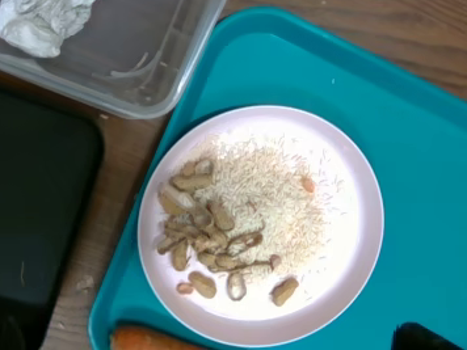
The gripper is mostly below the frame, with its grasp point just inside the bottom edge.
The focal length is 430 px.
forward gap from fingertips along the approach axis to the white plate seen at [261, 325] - 189mm.
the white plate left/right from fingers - Right 43mm.
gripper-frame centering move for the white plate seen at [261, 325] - Right 43mm, down 178mm.
